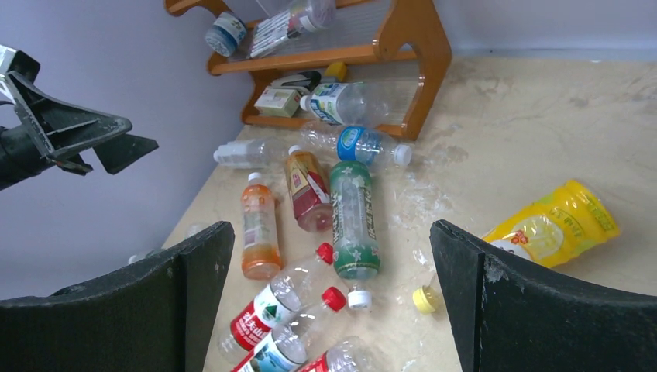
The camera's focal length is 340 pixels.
If a grayscale depth render shows close things white and distant things black, which would be blacker, the orange bottle at (261, 255) or the yellow bottle at (559, 226)?
(A) the yellow bottle
(B) the orange bottle

(B) the orange bottle

If a box is put right beside the yellow bottle at (559, 226) on its left-hand side in the picture, is it horizontally closer to the orange bottle at (261, 255) than the yellow bottle at (559, 226) is?
(A) no
(B) yes

(B) yes

If this scene were split into depth-ordered layers for compositing, would the layer for the yellow bottle at (559, 226) sit above the layer for the orange bottle at (261, 255)?
(A) yes
(B) no

(A) yes

If the camera image is displayed rotated a half-turn, which side, left or right, would the yellow bottle at (559, 226) be on relative to the orange bottle at (261, 255)?
(A) right
(B) left

(B) left

